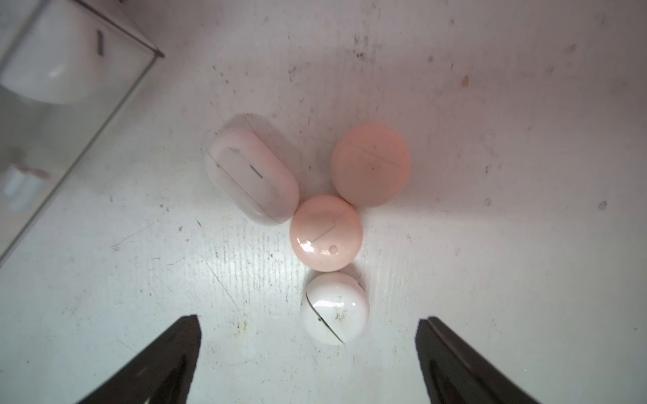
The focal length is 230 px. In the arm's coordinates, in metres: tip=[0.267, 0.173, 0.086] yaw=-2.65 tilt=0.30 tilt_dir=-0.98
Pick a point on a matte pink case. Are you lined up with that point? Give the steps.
Matte pink case: at (371, 165)
Where the gripper would land: (316, 268)
Error right in the picture ~ 0.033 m
Error up in the picture ~ 0.063 m
Picture right, in the arm's axes = (cos(yaw), sin(yaw)) = (cos(-2.65), sin(-2.65)) = (-0.882, -0.472)
Picture up, in the arm's axes = (-sin(yaw), cos(yaw)) = (0.472, -0.882)
Move = error right * picture right + error up * picture up = 0.033 * (-0.882, -0.472) + 0.063 * (0.472, -0.882) = (0.001, -0.071) m
New position = tip + move = (0.267, 0.173) + (0.001, -0.071) = (0.268, 0.102) m
Length of the move = sqrt(0.001**2 + (-0.071)**2) = 0.071 m
Lined up (within 0.02 m)? 0.071 >= 0.02, so no
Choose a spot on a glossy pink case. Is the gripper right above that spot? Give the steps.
Glossy pink case: at (326, 233)
Where the gripper would land: (316, 268)
Error right in the picture ~ 0.005 m
Error up in the picture ~ 0.022 m
Picture right, in the arm's axes = (cos(yaw), sin(yaw)) = (cos(-2.65), sin(-2.65)) = (-0.882, -0.472)
Picture up, in the arm's axes = (-sin(yaw), cos(yaw)) = (0.472, -0.882)
Move = error right * picture right + error up * picture up = 0.005 * (-0.882, -0.472) + 0.022 * (0.472, -0.882) = (0.006, -0.022) m
New position = tip + move = (0.267, 0.173) + (0.006, -0.022) = (0.273, 0.151) m
Length of the move = sqrt(0.006**2 + (-0.022)**2) = 0.023 m
Lined up (within 0.02 m)? 0.023 >= 0.02, so no
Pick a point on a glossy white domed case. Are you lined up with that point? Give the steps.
Glossy white domed case: at (336, 308)
Where the gripper would land: (316, 268)
Error right in the picture ~ 0.014 m
Error up in the picture ~ -0.028 m
Picture right, in the arm's axes = (cos(yaw), sin(yaw)) = (cos(-2.65), sin(-2.65)) = (-0.882, -0.472)
Picture up, in the arm's axes = (-sin(yaw), cos(yaw)) = (0.472, -0.882)
Move = error right * picture right + error up * picture up = 0.014 * (-0.882, -0.472) + (-0.028) * (0.472, -0.882) = (-0.026, 0.018) m
New position = tip + move = (0.267, 0.173) + (-0.026, 0.018) = (0.241, 0.191) m
Length of the move = sqrt((-0.026)**2 + 0.018**2) = 0.032 m
Lined up (within 0.02 m)? 0.032 >= 0.02, so no
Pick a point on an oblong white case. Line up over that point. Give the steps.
Oblong white case: at (252, 175)
Where the gripper would land: (316, 268)
Error right in the picture ~ -0.039 m
Error up in the picture ~ 0.057 m
Picture right, in the arm's axes = (cos(yaw), sin(yaw)) = (cos(-2.65), sin(-2.65)) = (-0.882, -0.472)
Picture up, in the arm's axes = (-sin(yaw), cos(yaw)) = (0.472, -0.882)
Move = error right * picture right + error up * picture up = -0.039 * (-0.882, -0.472) + 0.057 * (0.472, -0.882) = (0.061, -0.032) m
New position = tip + move = (0.267, 0.173) + (0.061, -0.032) = (0.328, 0.141) m
Length of the move = sqrt(0.061**2 + (-0.032)**2) = 0.069 m
Already lined up (within 0.02 m)? 0.069 >= 0.02, so no
